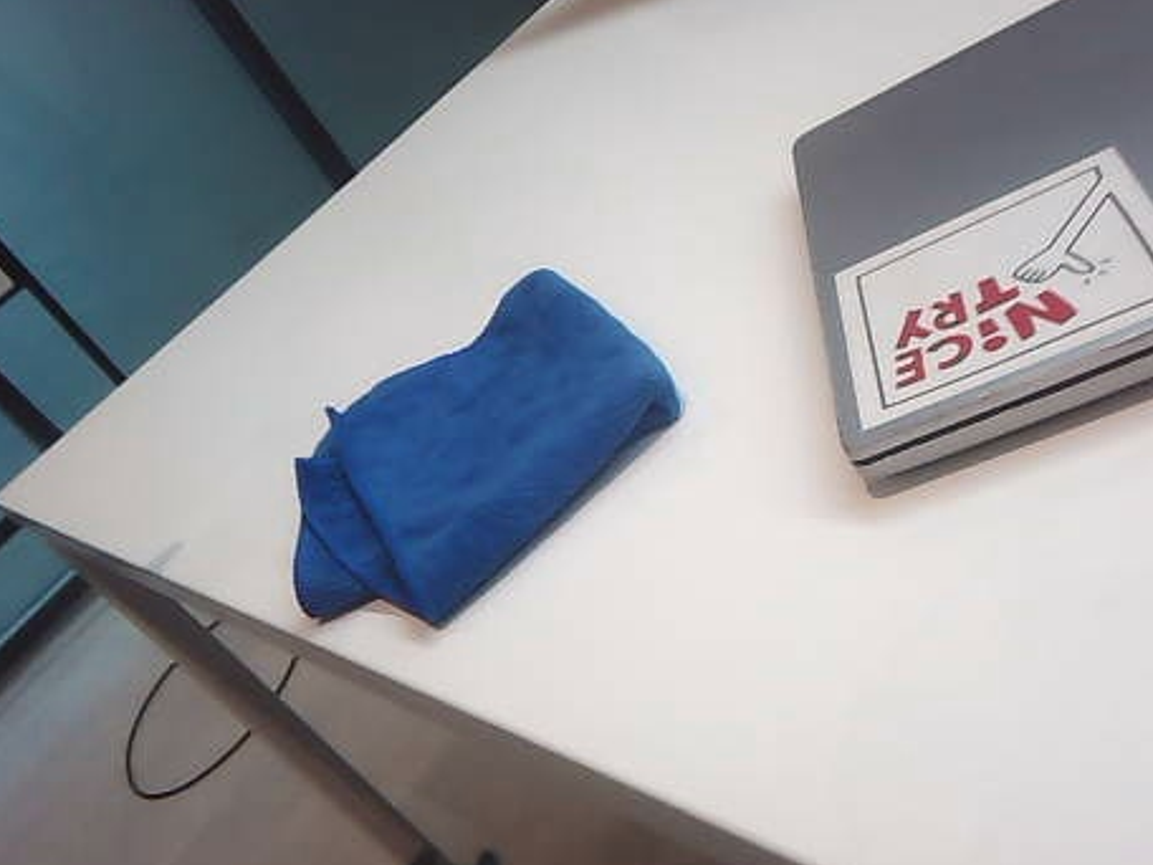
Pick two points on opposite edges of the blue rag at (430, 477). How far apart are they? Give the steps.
True span: about 16.6 cm
Opposite edges: (296, 595), (612, 319)
Span in the image = sqrt((612 - 296)^2 + (595 - 319)^2) = 420 px
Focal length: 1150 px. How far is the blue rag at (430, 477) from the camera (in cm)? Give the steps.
Distance from the camera = focal length * true span / span in the image = 1150 * 16.6 / 420 = 45.5 cm
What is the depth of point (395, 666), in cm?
38.7
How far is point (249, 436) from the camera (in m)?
0.65
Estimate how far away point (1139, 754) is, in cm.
22.1
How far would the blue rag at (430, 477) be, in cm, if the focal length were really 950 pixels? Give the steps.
Distance from the camera = focal length * true span / span in the image = 950 * 16.6 / 420 = 37.5 cm
